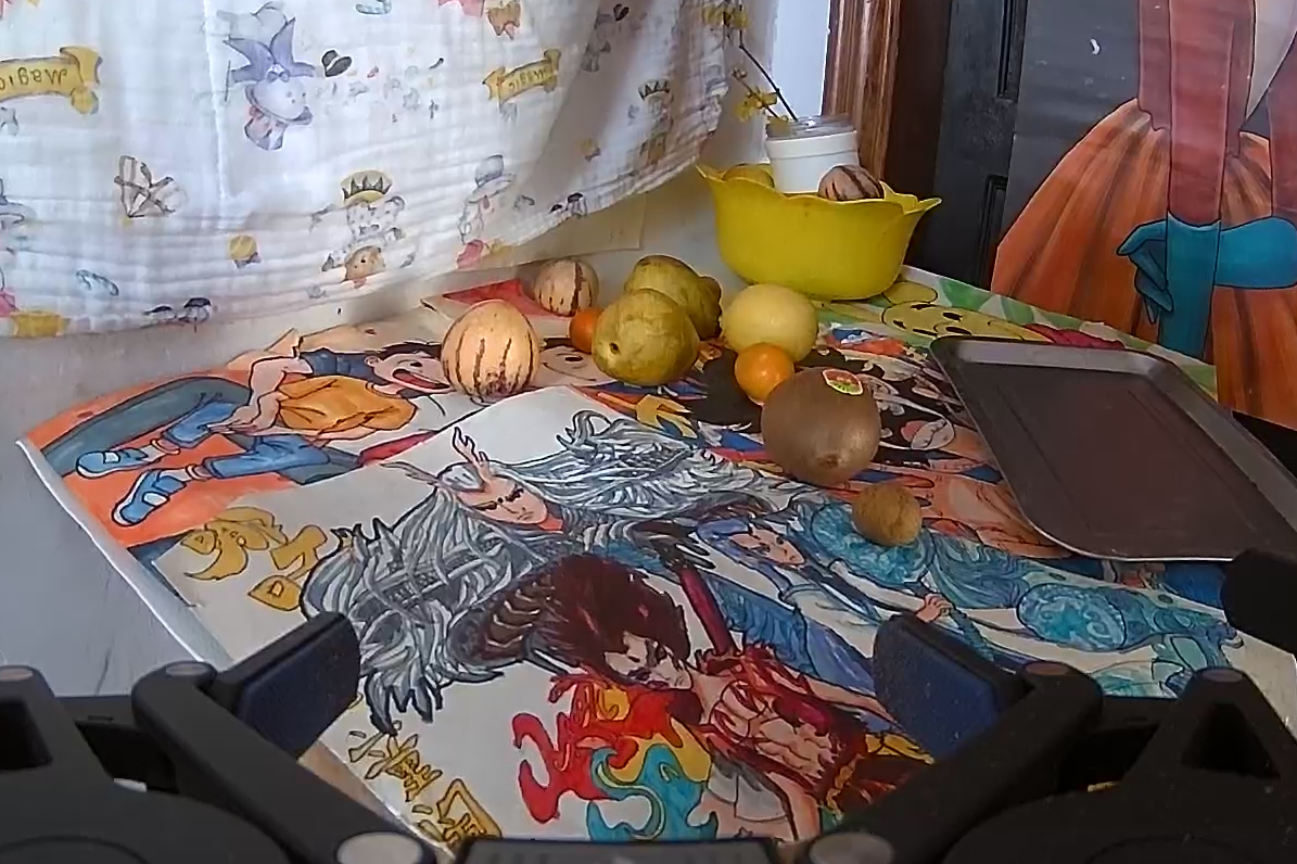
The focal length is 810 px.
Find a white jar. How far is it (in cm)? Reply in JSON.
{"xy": [813, 151], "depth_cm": 63.8}
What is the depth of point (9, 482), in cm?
29.9
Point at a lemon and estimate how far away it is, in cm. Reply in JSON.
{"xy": [770, 322], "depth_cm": 49.9}
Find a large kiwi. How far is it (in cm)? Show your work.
Location: (822, 428)
Opposite edges: (761, 426), (880, 426)
Size in pixels = 880 − 761 = 119 px
Physical size ≈ 5.5 cm
Distance = focal length × physical size / size in pixels = 810 × 5.5 / 119 = 37.4 cm
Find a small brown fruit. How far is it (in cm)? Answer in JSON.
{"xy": [887, 515], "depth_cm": 31.2}
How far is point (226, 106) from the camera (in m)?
0.338
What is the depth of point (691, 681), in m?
0.226
